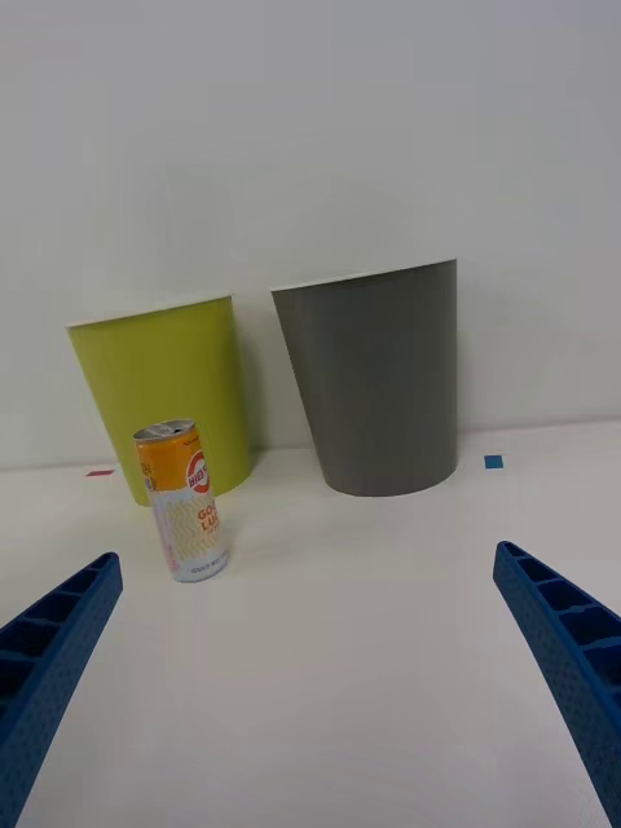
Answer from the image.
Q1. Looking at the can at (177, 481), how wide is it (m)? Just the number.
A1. 0.048

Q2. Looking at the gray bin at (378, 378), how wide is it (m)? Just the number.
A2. 0.163

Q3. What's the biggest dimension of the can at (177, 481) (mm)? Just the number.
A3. 139

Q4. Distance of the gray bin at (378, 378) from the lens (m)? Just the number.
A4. 0.489

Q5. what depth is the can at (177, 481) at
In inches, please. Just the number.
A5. 16.2

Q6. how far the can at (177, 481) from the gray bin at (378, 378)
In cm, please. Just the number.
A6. 21.0

